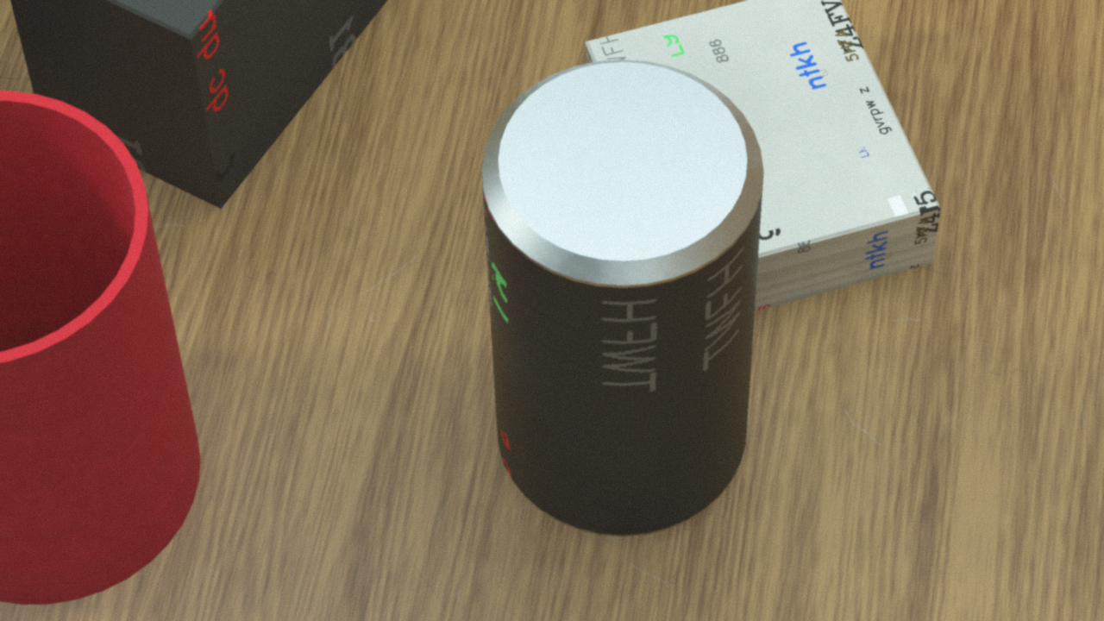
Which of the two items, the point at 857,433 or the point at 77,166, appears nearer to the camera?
the point at 77,166

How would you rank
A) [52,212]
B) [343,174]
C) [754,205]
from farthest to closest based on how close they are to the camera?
1. [343,174]
2. [52,212]
3. [754,205]

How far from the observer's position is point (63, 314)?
32.47 inches

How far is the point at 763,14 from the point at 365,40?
0.12 m

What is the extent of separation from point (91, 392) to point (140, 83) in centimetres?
13.3

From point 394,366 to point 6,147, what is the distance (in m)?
0.13

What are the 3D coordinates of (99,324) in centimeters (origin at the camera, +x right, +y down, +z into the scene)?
(-10.5, 0.3, 71.6)

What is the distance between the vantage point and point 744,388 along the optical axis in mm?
782

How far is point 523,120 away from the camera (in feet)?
2.39

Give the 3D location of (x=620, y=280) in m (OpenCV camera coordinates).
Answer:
(0.016, -0.007, 0.707)

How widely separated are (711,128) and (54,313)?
0.20 metres

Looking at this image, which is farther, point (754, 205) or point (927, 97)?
point (927, 97)

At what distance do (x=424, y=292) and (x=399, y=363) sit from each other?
24mm

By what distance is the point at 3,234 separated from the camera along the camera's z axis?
79.4cm

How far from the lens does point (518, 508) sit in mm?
811

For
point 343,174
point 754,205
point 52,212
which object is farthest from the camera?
point 343,174

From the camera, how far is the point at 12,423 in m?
0.73

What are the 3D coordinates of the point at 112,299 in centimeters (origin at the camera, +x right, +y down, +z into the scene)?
(-10.1, -0.2, 71.5)

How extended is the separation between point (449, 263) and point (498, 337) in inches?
3.81

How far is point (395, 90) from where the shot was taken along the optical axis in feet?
2.92

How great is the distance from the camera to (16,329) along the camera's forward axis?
828 millimetres

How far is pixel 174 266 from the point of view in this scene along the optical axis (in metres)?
0.86
